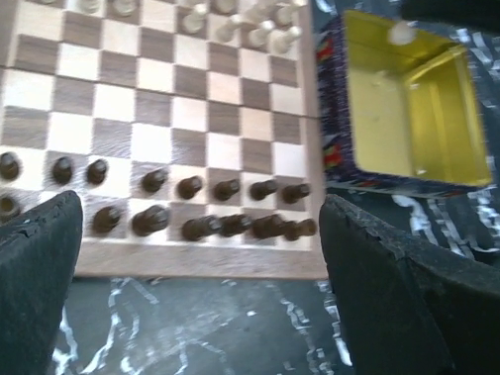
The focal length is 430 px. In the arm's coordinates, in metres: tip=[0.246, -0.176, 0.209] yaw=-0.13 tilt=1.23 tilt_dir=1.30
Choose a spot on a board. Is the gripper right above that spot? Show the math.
Board: pixel (113, 88)
Spot straight below the gripper: (109, 250)
Offset right in the picture ≈ -0.006 m
Offset up in the picture ≈ 0.123 m
Picture right, in the arm's axes = (cos(yaw), sin(yaw)) = (cos(-0.13), sin(-0.13)) = (0.992, -0.130)
Picture up, in the arm's axes = (-sin(yaw), cos(yaw)) = (0.130, 0.992)
Move = offset right × picture right + offset up × picture up = -0.006 × (0.992, -0.130) + 0.123 × (0.130, 0.992) = (0.010, 0.123) m
Target = tip + move = (0.246, -0.176) + (0.010, 0.123) = (0.256, -0.053) m
Length of the move = √(0.010² + 0.123²) = 0.123 m
Lined up (within 0.02 m)? 0.123 ≥ 0.02, so no
